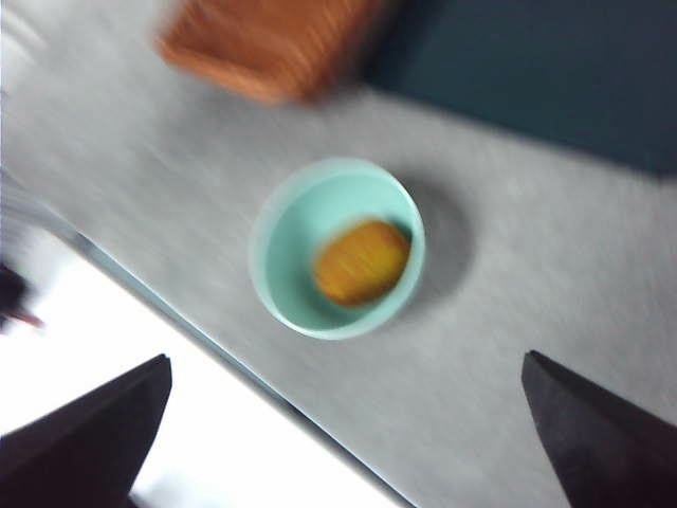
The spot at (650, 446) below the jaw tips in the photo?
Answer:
Yes.
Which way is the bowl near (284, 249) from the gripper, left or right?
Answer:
Left, no doubt.
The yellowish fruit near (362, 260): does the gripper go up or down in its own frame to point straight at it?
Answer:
You'd move down.
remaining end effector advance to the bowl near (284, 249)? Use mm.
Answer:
Around 220 millimeters to go.
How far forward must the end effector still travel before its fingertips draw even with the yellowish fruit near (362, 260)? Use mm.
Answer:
184 millimeters ahead.
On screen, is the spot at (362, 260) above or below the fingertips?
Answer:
The spot at (362, 260) appears above the fingertips in the photo.
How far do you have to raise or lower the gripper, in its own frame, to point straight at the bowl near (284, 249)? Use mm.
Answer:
Move 51 millimeters down.
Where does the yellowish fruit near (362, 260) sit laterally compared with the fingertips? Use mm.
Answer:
Close to 9 millimeters right.
